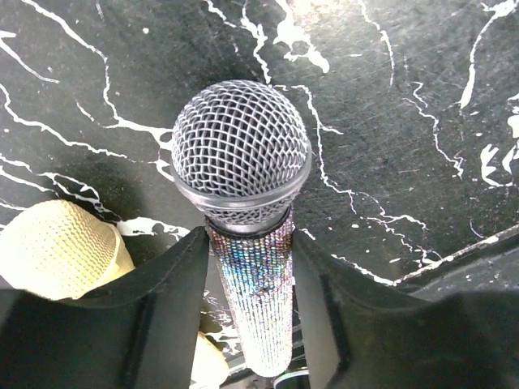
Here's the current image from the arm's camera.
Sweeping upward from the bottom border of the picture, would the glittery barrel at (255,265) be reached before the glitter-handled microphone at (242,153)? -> yes
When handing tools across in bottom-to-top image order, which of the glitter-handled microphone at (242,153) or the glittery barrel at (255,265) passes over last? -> the glitter-handled microphone
